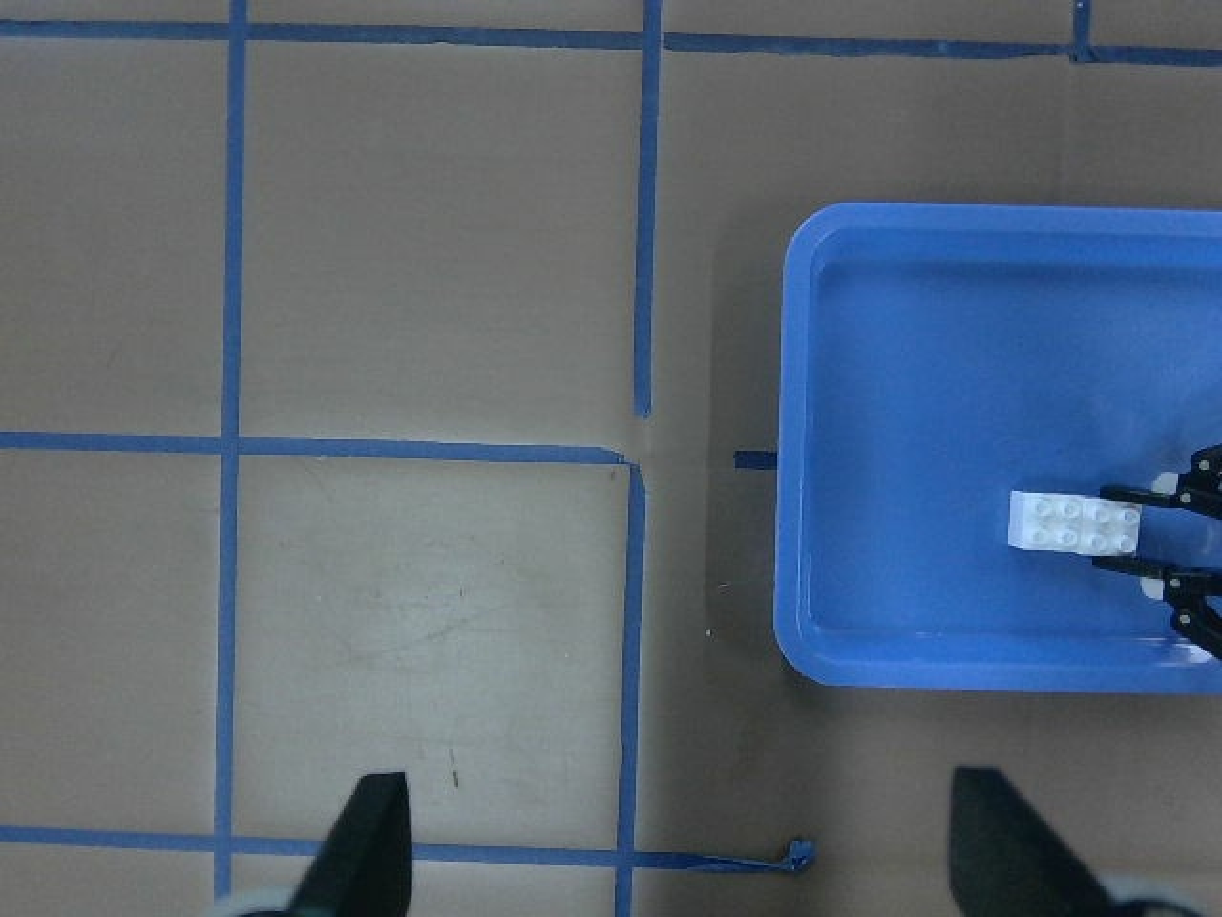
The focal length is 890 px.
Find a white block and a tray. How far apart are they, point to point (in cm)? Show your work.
White block: at (1072, 524), depth ≈ 49.7 cm
Tray: at (978, 354), depth ≈ 50.6 cm
Offset in the image plane ≈ 10.7 cm
Depth offset = 50.6 - 49.7 = 0.9 cm
Straight-line distance = √(offset in the image plane² + depth offset²) = √(10.7² + 0.9²) = 10.7 cm
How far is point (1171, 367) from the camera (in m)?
0.51
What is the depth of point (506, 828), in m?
0.54
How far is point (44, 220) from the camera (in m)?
0.50
